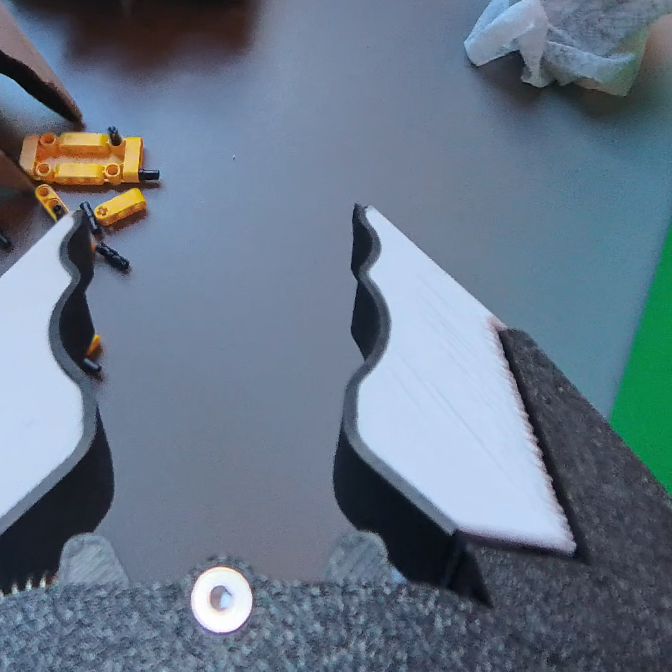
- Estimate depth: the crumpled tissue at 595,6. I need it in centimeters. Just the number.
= 25.5
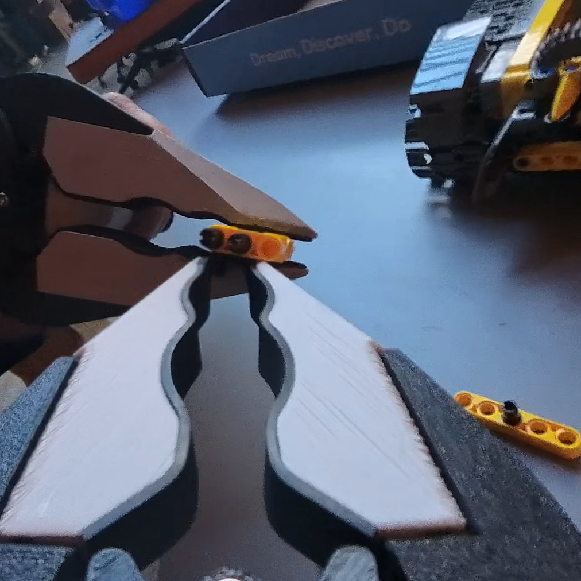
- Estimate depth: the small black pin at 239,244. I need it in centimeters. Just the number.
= 14.5
